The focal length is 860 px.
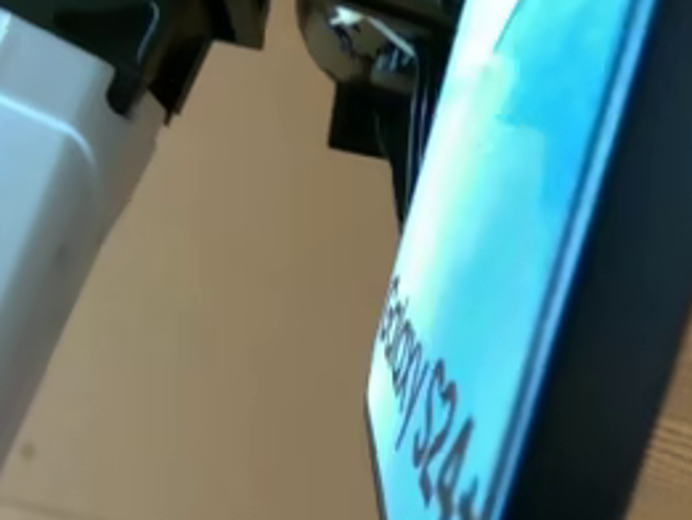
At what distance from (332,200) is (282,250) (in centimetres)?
6.8

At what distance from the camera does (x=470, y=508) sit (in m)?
0.050

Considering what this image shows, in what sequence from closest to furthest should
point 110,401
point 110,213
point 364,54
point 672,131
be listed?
point 672,131, point 364,54, point 110,213, point 110,401

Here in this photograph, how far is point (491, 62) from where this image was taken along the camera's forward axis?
0.273 ft

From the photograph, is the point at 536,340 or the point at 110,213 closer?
the point at 536,340

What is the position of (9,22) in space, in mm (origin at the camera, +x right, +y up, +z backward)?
(-71, 50, -195)

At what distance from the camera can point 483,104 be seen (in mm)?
80

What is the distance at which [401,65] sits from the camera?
190 mm

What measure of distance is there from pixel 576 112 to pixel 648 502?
0.535 metres

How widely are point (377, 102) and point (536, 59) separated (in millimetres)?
177

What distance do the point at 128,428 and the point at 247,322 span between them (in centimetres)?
14.3

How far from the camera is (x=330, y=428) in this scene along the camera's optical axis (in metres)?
0.815

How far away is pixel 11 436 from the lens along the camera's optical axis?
223mm

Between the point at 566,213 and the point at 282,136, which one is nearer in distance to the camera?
the point at 566,213

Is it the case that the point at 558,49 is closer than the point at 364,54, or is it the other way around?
the point at 558,49

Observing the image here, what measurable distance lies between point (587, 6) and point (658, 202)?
1.5cm

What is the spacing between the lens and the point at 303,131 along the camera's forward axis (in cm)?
83.6

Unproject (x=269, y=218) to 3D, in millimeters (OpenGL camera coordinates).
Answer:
(-69, 37, -824)

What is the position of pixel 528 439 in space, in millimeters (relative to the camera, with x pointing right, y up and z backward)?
(10, -10, -46)

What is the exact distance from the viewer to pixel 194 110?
82.7 centimetres

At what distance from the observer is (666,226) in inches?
1.71

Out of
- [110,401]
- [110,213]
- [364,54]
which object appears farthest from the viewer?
[110,401]

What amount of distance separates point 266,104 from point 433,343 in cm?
77.7
